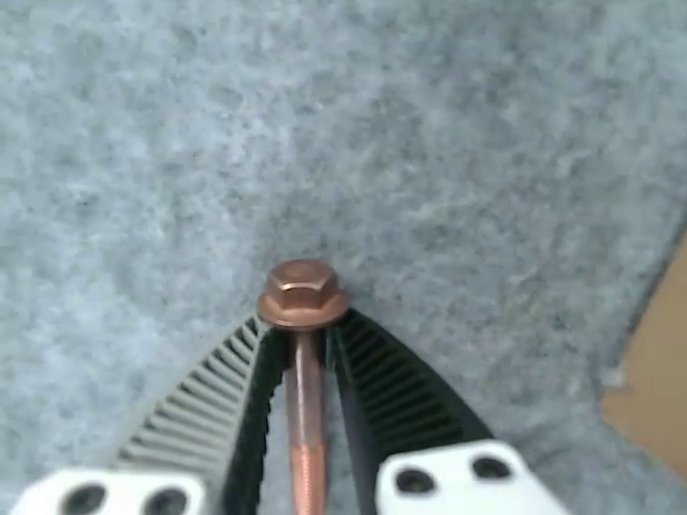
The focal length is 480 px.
Point (35, 445) lies at roughly 127 mm from the camera.
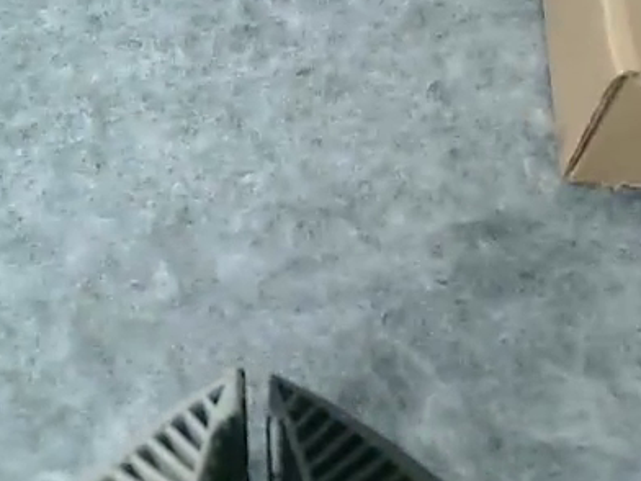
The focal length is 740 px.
Point (344, 360) lies at roughly 159 mm from the camera.
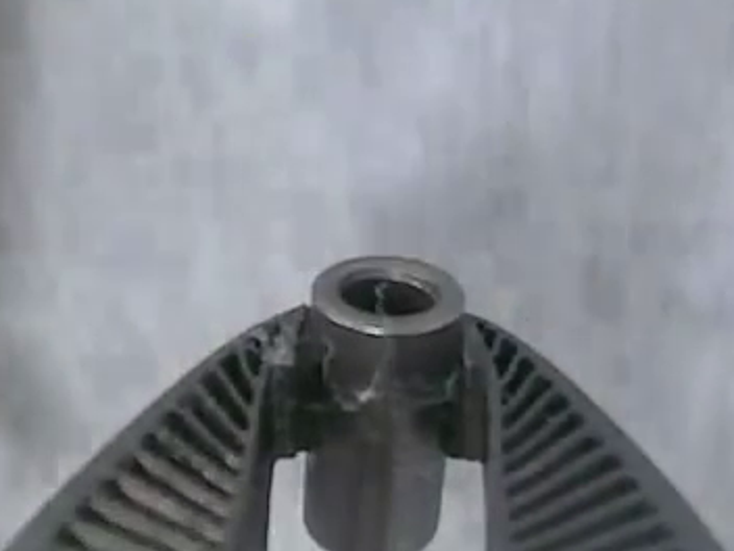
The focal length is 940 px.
The dark sleeve at (378, 441) lies at roughly 115 mm from the camera.
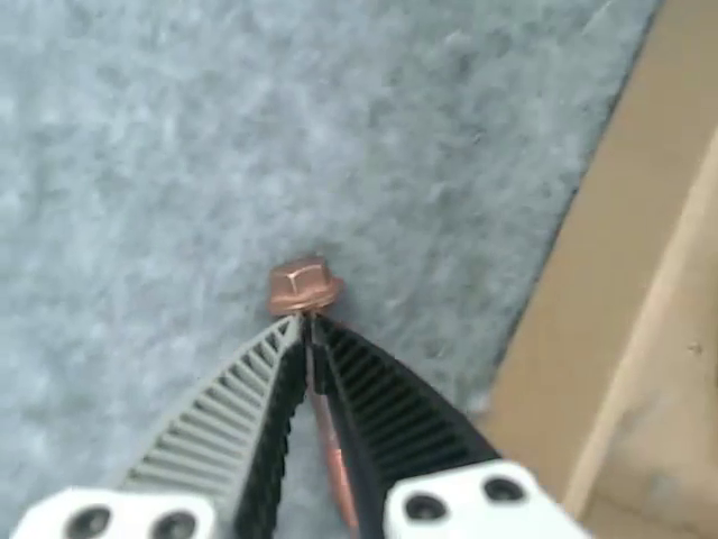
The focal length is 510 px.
The box wall at (628, 282) lies at roughly 110 mm from the camera.
